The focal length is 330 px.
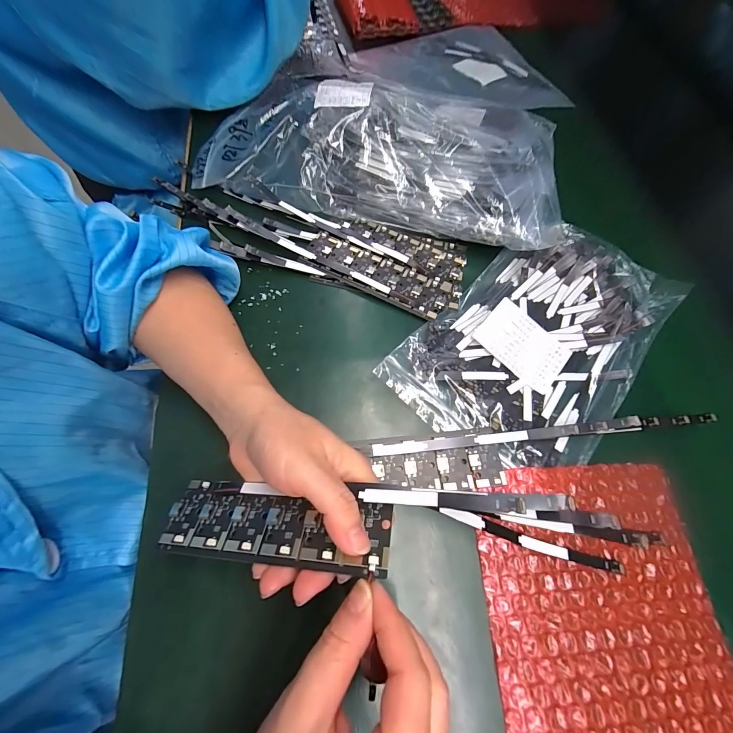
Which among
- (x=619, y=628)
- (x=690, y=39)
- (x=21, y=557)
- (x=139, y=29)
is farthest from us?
(x=690, y=39)

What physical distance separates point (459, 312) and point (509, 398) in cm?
8.3

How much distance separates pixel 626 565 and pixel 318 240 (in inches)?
13.14

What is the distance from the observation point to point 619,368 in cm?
26.1

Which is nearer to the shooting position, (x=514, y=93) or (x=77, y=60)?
(x=77, y=60)

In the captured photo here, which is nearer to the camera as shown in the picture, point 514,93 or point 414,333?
point 414,333

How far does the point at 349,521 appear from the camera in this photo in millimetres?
143

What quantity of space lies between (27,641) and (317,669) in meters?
0.152

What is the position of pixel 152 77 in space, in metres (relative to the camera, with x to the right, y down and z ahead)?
(-0.209, -0.283, 0.319)

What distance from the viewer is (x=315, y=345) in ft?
0.865

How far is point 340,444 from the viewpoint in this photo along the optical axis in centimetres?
17.2

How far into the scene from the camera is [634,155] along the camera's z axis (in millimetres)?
1392

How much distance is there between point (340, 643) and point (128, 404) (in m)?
0.199

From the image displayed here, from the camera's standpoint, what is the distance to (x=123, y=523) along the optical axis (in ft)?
0.729

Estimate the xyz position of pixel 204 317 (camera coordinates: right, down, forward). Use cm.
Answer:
(-10.8, -3.2, 21.6)

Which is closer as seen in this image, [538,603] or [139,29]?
[538,603]

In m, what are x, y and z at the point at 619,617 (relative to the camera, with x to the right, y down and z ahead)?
(0.152, 0.151, 0.195)

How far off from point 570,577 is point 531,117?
1.546 feet

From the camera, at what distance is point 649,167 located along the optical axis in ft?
4.587

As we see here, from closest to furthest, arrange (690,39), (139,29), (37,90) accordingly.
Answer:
(139,29) < (37,90) < (690,39)

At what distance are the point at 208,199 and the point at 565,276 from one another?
0.331 metres

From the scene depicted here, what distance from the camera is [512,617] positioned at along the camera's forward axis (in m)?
0.193

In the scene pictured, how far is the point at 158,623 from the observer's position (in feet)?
0.614
